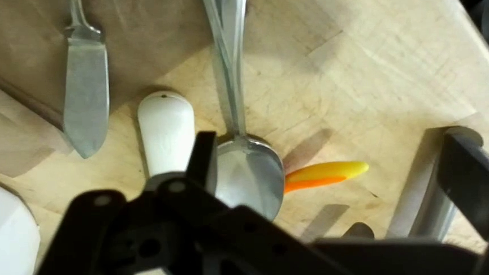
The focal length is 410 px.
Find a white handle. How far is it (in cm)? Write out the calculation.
Pixel: (165, 131)
Edges: (140, 136), (194, 127)
Size in pixels = √((194 - 140)² + (136 - 127)²) = 55 px
True size ≈ 3.0 cm
Distance from the camera = focal length · true size / size in pixels = 410 · 3.0 / 55 = 22.4 cm
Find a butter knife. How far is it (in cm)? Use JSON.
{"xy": [86, 91], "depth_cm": 20.8}
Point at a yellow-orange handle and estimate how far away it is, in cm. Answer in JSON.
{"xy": [327, 174], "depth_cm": 24.3}
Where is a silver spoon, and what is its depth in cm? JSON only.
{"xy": [249, 177], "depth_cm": 25.7}
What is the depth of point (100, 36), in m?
0.192
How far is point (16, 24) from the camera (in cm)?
18.7
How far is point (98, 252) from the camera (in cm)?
9.0
